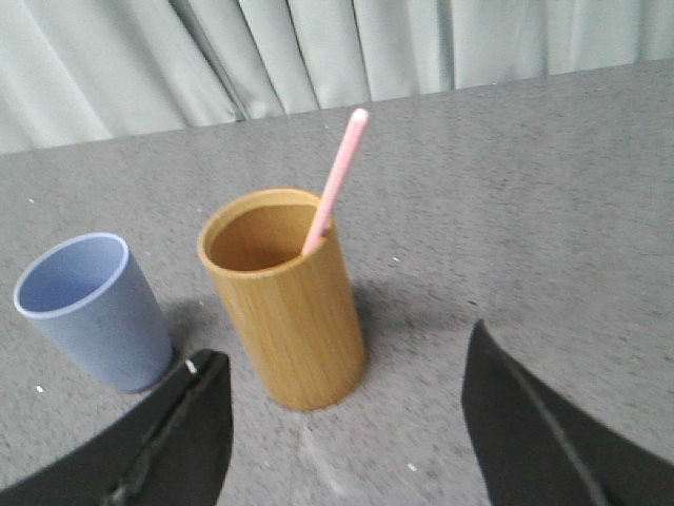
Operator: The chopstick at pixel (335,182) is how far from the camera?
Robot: 25.8 centimetres
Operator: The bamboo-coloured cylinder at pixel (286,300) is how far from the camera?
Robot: 28.8 centimetres
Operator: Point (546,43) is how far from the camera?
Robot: 62.1 centimetres
